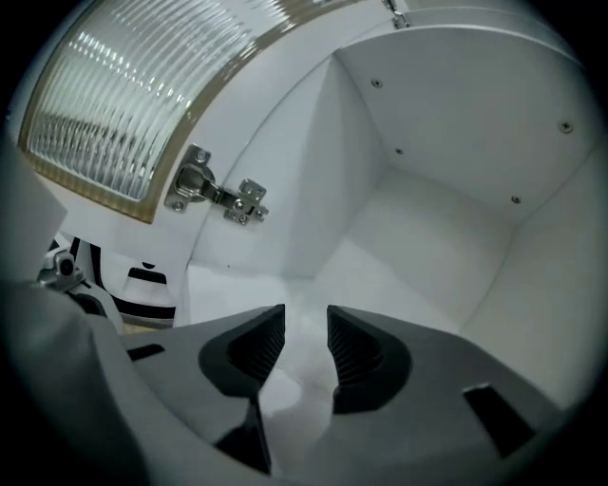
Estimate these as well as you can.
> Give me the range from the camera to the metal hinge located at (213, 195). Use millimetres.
Estimated at 117 millimetres.
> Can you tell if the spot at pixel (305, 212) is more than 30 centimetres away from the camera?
no
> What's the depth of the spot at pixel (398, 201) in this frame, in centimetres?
24.2 centimetres, roughly.
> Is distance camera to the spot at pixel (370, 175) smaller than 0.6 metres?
yes
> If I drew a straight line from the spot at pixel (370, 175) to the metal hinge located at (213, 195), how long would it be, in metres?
Somewhere around 0.255 metres.
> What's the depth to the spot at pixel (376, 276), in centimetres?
23.7 centimetres, roughly.
